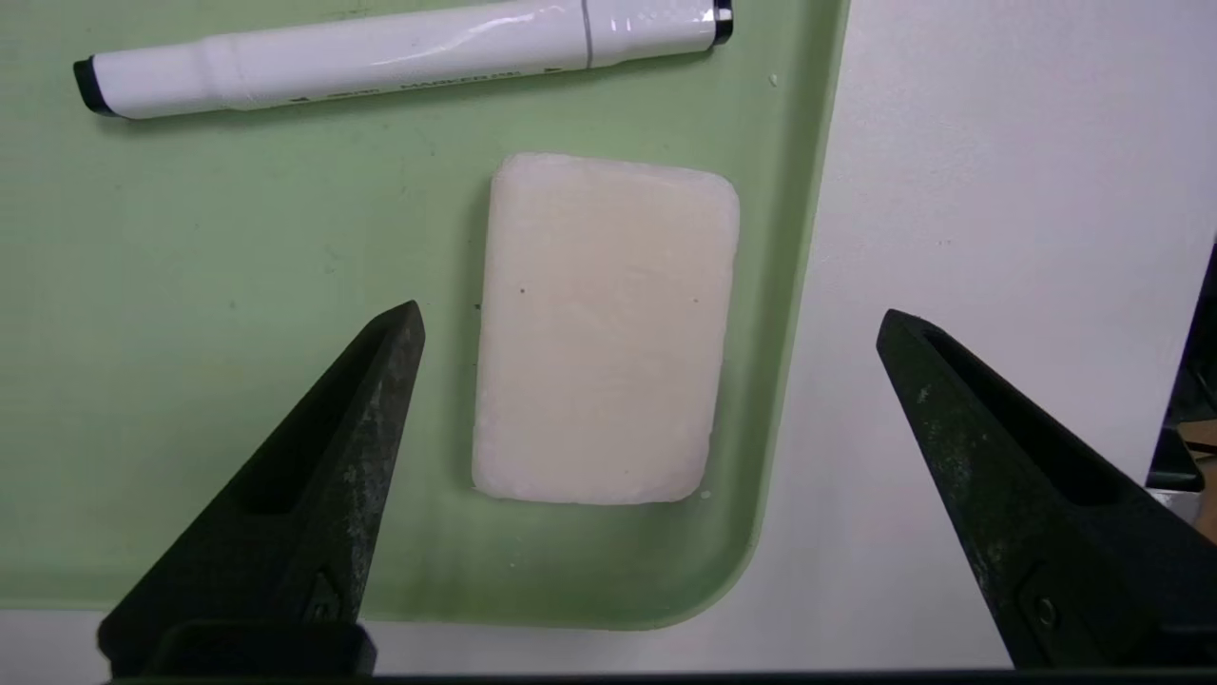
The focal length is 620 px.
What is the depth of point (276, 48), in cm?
14.1
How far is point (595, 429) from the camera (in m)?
0.151
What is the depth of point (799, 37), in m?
0.166
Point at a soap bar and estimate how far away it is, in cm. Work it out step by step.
Pixel: (604, 329)
Opposite edges: (588, 504), (619, 161)
Apparent size = √((619 - 588)² + (504 - 161)²) = 344 px
Real size ≈ 8.4 cm
Distance from the camera = focal length × real size / apparent size = 620 × 8.4 / 344 = 15.1 cm
